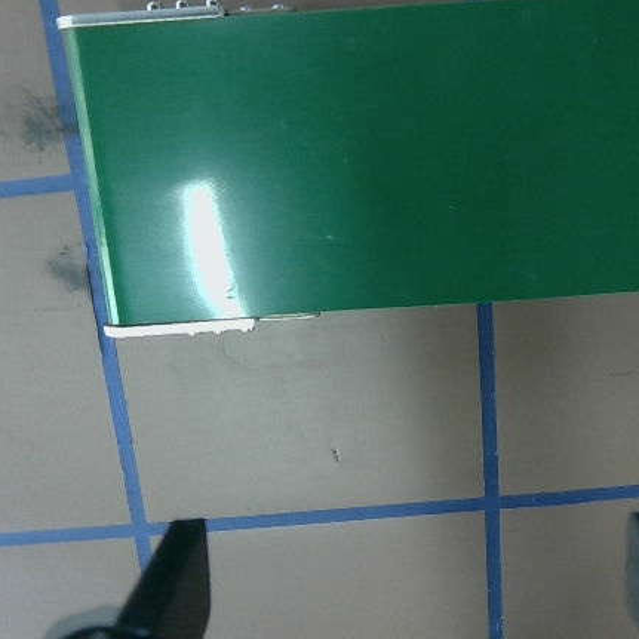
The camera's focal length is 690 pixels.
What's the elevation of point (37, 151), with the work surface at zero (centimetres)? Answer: Its height is 0.0 centimeters.
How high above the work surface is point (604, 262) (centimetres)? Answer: Its height is 6.9 centimeters.
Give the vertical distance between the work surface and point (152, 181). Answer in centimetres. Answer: It's 6.8 centimeters up.
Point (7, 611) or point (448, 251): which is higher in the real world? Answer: It's point (448, 251).
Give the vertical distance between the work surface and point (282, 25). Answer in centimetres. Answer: Its height is 6.8 centimeters.
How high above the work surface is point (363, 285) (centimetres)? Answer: Its height is 7.0 centimeters.
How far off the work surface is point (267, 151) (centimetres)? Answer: Its height is 6.7 centimeters.
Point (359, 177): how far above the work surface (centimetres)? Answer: Its height is 6.7 centimeters.
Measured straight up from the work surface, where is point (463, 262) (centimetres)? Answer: Its height is 6.9 centimeters.
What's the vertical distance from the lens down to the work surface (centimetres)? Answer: It's 41.9 centimeters up.
